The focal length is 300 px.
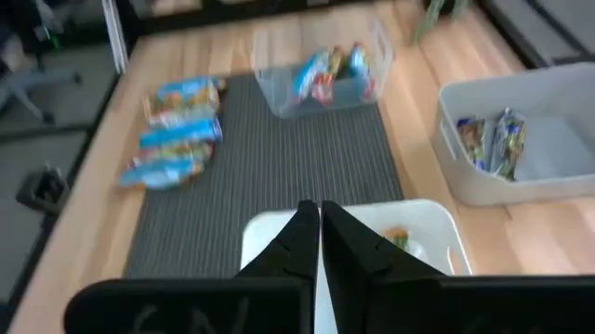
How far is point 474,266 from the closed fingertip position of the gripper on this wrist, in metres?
0.294

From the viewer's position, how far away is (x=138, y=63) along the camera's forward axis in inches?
25.04

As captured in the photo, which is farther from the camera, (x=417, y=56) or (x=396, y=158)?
(x=417, y=56)

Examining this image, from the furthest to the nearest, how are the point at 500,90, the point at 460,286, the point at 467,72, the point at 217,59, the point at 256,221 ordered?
the point at 217,59 > the point at 467,72 > the point at 500,90 > the point at 256,221 > the point at 460,286

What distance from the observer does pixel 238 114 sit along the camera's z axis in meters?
0.505

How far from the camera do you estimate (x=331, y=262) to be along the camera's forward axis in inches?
3.39

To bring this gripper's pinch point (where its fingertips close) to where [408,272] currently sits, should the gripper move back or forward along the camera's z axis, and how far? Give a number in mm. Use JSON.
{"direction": "back", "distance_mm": 50}

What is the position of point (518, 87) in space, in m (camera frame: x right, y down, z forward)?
(0.280, -0.098, 0.376)

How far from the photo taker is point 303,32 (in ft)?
2.018

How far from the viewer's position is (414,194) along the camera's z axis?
379 mm

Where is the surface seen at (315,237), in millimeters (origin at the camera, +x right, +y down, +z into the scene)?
(5, 18, 75)

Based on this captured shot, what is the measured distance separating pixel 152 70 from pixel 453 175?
0.582 m

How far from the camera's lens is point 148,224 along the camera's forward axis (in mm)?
408

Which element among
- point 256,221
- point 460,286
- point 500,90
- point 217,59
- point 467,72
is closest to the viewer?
point 460,286

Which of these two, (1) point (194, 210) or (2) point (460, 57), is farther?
(2) point (460, 57)

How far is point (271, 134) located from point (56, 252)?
0.336 meters

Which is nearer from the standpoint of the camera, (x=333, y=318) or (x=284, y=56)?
(x=333, y=318)

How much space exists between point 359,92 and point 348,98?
0.063ft

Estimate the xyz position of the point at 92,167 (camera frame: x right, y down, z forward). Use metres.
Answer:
(-0.328, 0.003, 0.484)

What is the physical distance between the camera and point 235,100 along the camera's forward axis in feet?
1.723

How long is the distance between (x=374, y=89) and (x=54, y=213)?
0.504 metres

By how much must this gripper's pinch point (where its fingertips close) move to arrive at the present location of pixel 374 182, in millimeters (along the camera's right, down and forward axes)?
(92, 3, 287)

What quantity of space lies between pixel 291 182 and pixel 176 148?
182mm

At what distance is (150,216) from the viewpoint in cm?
41.5

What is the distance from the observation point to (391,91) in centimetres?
48.7

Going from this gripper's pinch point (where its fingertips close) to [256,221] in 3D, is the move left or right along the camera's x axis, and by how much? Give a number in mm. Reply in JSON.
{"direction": "left", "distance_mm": 49}

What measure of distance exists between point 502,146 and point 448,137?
8.6 cm
